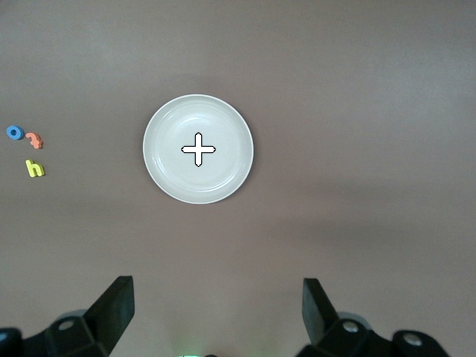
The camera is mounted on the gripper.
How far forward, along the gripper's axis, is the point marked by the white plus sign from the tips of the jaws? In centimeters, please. 38.7 cm
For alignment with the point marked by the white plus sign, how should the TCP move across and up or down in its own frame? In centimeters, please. 6.4 cm to the left / 7.1 cm up
